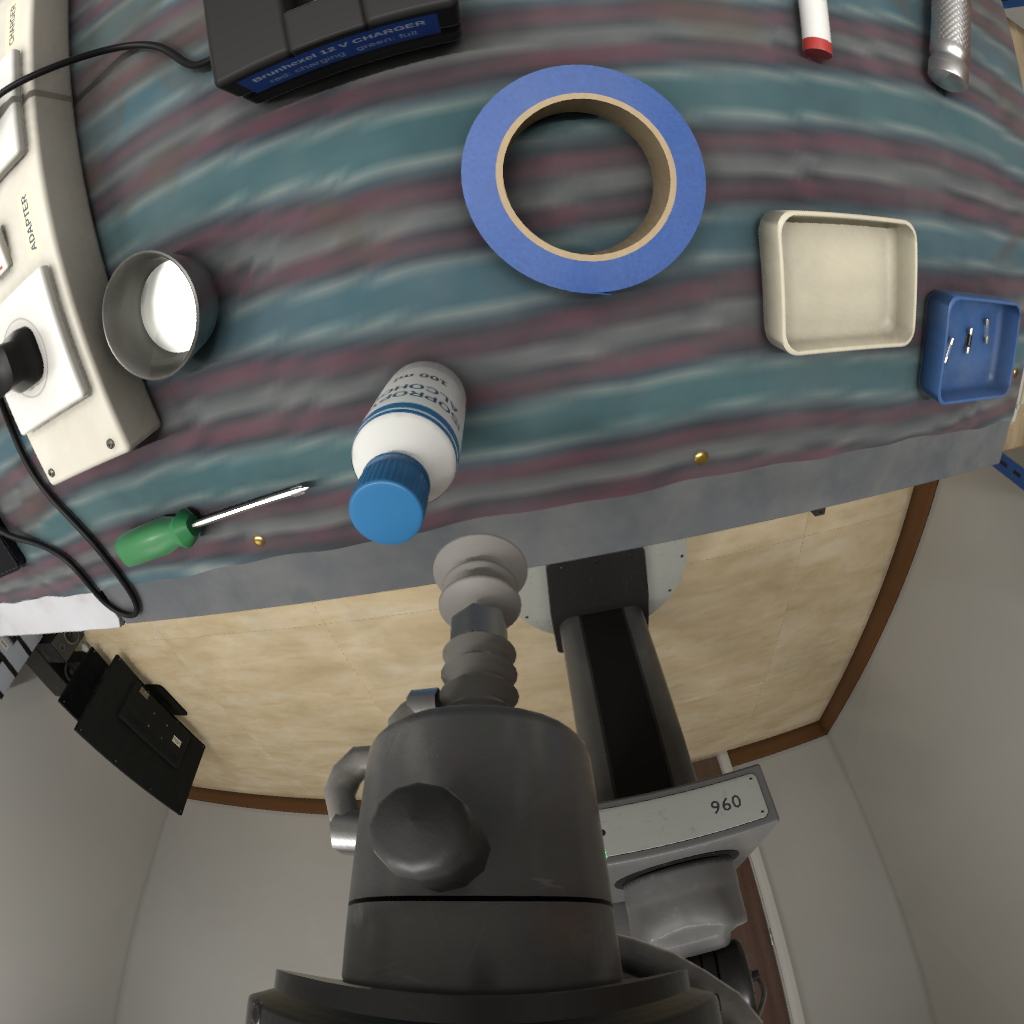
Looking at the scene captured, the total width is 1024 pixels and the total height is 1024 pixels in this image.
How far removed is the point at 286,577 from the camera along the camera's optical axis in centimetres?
31.8

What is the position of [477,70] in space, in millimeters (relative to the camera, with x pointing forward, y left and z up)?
(156, 17, 211)

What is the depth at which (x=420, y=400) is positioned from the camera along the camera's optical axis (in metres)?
0.18

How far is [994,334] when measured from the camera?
21.7cm

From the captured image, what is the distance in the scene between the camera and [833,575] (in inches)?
57.30

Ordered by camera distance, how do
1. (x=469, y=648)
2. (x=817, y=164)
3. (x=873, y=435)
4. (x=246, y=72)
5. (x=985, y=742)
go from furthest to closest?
1. (x=985, y=742)
2. (x=873, y=435)
3. (x=817, y=164)
4. (x=246, y=72)
5. (x=469, y=648)

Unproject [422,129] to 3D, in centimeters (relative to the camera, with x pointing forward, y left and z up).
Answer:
(17.1, 4.3, 18.2)

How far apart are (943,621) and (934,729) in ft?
1.47

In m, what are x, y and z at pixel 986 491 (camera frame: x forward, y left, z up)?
(0.912, -1.429, 0.062)

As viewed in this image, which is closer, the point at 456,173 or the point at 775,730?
the point at 456,173

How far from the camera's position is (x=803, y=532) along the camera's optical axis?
1336 mm

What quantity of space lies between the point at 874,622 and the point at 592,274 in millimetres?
2137

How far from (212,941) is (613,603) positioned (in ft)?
9.44

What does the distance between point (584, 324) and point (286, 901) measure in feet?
9.56

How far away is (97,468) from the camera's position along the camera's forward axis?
0.26 metres

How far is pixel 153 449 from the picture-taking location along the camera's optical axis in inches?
10.01

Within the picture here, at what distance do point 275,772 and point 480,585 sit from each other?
275.3cm

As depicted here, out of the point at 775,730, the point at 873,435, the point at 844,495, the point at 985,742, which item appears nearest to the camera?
the point at 873,435

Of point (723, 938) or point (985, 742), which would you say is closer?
point (723, 938)

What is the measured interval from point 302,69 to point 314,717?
6.855 feet

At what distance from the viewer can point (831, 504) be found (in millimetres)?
304

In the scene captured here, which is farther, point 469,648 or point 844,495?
point 844,495

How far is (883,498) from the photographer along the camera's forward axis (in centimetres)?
128.0
